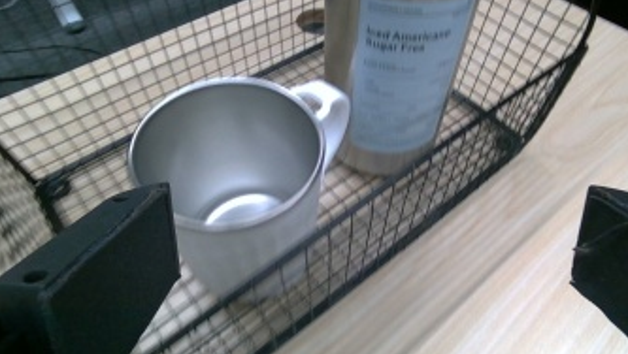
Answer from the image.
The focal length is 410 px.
Tell me how far into the scene the point at (217,196) sits, measured from the camera. Reply in plain English.
=> 27.3 centimeters from the camera.
At what distance from the camera does the point at (259,34) appear? Reply in plain English.
=> About 42.2 centimeters.
Depth to the tumbler at (404,55), please. Reply in plain English.
=> Looks like 21.3 centimeters.
For this image, is the camera closer to the point at (376,347) or not, when compared with the point at (449,241)?
=> Yes
Estimate depth: the mug at (229,181). Reply in plain English.
=> Around 26.9 centimeters.
Work out whether the point at (513,181) or the point at (593,317) is the more distant one. Reply in plain English.
=> I think the point at (513,181).
In this picture, how far from the camera is the point at (412,219)? Reply in plain English.
=> It's about 28.6 centimeters away.
Taking depth into account, what's the distance between the tumbler at (404,55) and the point at (259,34)? Reply in plain English.
=> Roughly 24.7 centimeters in a straight line.
